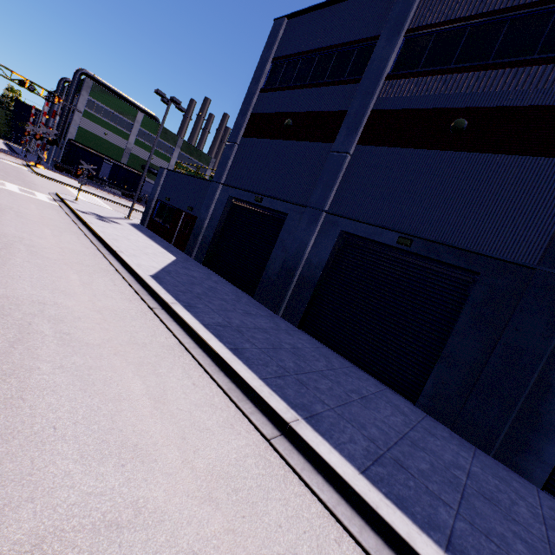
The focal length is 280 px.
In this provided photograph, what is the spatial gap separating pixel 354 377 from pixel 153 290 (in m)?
6.79

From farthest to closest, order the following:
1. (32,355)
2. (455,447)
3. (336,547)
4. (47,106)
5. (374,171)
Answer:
(47,106) > (374,171) > (455,447) > (32,355) > (336,547)

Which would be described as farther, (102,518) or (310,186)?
(310,186)

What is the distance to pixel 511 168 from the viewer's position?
8.08 metres

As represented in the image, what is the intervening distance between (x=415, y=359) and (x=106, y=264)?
11.1 m

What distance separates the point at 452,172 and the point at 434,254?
2775 mm

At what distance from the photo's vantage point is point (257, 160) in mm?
15297

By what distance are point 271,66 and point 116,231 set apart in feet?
42.9

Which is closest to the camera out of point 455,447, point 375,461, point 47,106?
point 375,461

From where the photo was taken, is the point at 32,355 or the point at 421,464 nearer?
the point at 32,355

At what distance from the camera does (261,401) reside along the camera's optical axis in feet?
17.4

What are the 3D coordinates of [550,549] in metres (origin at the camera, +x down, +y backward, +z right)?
(4.43, -4.52, 4.44)

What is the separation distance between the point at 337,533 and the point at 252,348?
4406 millimetres

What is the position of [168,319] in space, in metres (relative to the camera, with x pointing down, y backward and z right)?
(1.13, -7.48, -2.94)

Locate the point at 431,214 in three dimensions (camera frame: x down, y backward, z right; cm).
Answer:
(-209, -920, 510)

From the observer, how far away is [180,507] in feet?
9.95

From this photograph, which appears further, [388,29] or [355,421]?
[388,29]

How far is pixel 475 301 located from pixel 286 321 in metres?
6.67

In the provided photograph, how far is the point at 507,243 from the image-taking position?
7809 mm

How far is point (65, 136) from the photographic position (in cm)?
4522

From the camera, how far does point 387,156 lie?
34.7ft

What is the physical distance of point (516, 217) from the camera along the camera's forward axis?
25.6 ft

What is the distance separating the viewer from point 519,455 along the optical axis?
22.6 feet
